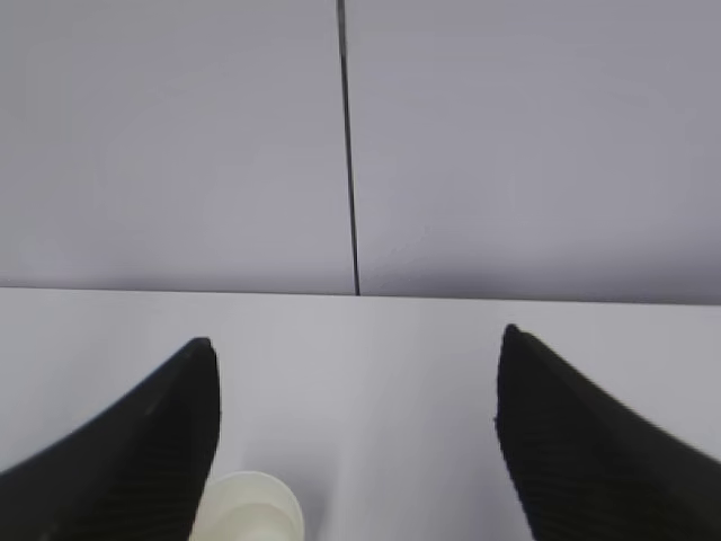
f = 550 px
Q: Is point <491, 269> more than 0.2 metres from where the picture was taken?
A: Yes
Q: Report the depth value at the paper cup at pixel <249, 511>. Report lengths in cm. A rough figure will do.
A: 34 centimetres
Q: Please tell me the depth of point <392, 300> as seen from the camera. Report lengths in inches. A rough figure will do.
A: 20 inches
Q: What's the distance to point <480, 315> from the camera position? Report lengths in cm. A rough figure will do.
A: 50 centimetres
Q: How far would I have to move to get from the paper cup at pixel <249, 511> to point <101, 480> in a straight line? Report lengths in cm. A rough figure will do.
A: 30 centimetres
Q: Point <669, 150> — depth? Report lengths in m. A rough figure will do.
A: 0.41 metres
